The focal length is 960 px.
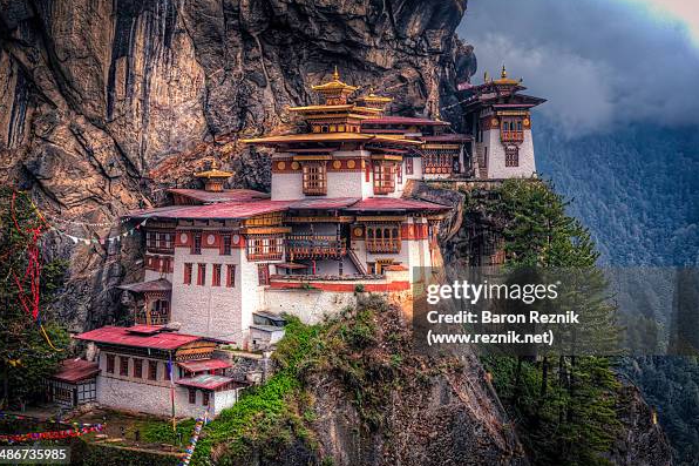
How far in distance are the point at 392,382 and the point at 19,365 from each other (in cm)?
1669

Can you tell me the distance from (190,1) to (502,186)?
21503 millimetres

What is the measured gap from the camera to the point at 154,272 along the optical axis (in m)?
51.4

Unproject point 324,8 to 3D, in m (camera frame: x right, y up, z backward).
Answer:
(-1.54, 13.71, -58.94)

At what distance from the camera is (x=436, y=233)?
177ft

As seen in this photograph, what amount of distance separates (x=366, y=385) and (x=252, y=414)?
551cm

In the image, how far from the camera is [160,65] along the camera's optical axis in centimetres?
5422

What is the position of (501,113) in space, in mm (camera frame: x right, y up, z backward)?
(10034, 7903, -63654)

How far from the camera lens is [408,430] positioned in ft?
142

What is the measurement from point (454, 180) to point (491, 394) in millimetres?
15953

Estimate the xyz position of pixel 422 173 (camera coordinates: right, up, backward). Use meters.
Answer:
(4.88, 3.98, -64.12)

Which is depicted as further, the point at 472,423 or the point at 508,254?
the point at 508,254

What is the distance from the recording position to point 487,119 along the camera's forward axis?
64497mm

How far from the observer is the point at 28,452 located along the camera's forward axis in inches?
1575

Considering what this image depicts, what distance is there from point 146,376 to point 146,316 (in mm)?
5260

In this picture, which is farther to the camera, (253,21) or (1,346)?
(253,21)

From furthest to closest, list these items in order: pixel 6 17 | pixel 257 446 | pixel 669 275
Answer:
1. pixel 669 275
2. pixel 6 17
3. pixel 257 446

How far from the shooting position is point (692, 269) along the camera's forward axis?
7848 centimetres

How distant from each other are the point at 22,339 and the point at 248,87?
22624 mm

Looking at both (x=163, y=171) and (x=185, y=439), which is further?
(x=163, y=171)

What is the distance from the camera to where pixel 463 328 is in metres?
49.6

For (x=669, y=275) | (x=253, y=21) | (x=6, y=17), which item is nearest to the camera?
(x=6, y=17)

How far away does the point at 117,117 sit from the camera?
53036 mm
